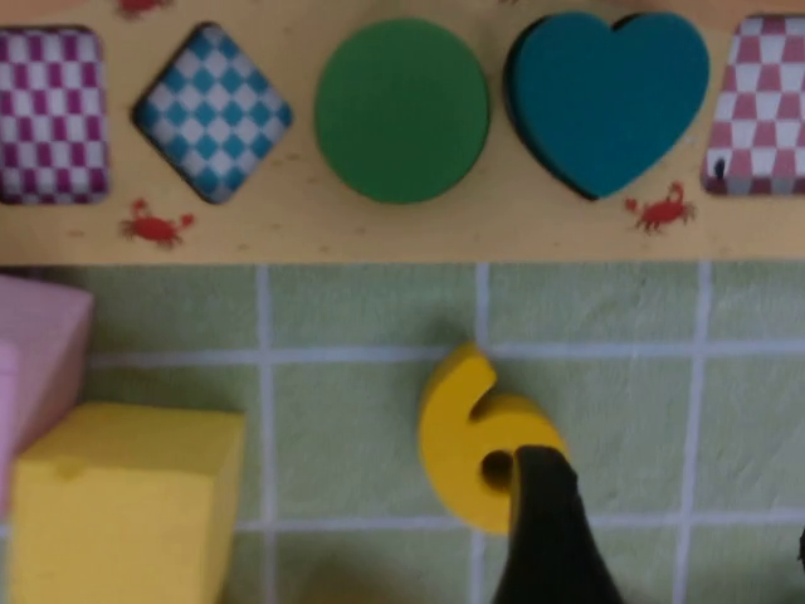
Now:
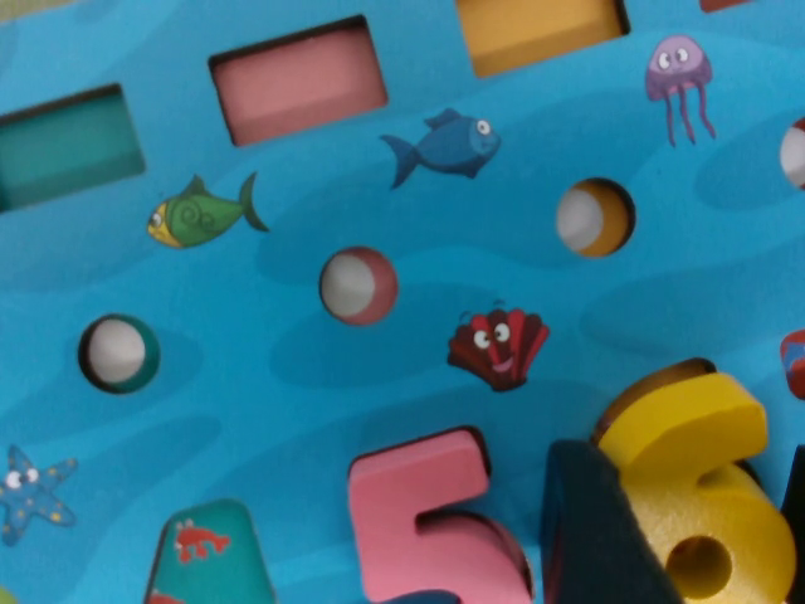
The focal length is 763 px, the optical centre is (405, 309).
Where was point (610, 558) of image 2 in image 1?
on the gripper
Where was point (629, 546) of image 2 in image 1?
on the gripper
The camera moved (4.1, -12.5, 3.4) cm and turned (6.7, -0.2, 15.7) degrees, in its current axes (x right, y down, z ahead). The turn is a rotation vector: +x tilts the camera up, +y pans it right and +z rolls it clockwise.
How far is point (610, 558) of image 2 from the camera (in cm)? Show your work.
Same point in image 1: it moves with the camera, so can't triangulate
Depth by eye ≈ 8.1 cm
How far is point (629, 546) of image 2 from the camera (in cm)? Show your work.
Same point in image 1: it moves with the camera, so can't triangulate
Depth by eye ≈ 8.3 cm
